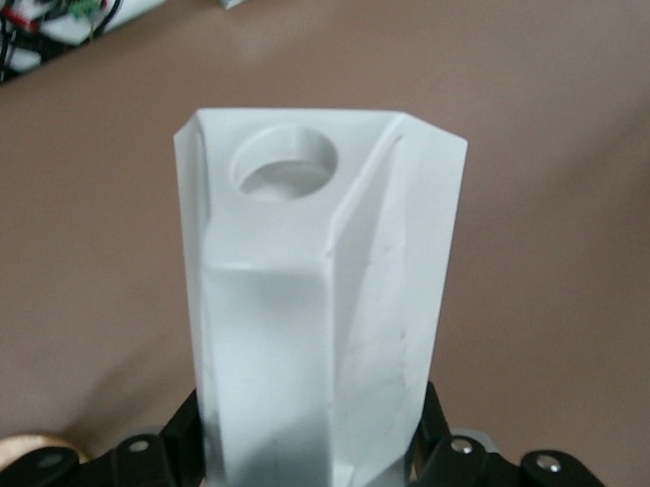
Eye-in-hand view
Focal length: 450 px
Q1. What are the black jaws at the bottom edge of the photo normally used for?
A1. They are normally used for gripping and holding objects.

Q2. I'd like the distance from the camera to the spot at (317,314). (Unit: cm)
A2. 10.0

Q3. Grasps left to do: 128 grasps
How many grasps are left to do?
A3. There are 128 grasps left to do.

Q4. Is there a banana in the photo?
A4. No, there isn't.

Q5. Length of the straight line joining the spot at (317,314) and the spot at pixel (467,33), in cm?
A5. 58.1

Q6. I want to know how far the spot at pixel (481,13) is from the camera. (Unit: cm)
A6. 57.7

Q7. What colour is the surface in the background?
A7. Brown

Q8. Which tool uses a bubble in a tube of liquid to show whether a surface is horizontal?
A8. A spirit level

